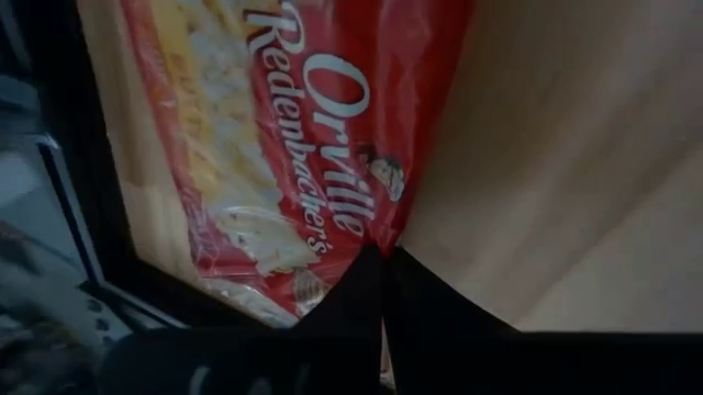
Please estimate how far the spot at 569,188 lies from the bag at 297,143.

7.2 centimeters.

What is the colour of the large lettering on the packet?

White

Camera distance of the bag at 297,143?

9.9 centimeters.

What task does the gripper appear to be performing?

Handling a packet of popcorn

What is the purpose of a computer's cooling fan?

A cooling fan moves air through a computer to carry heat away from its components.

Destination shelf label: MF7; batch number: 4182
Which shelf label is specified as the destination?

MF7

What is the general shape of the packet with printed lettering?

The packet is roughly rectangular.

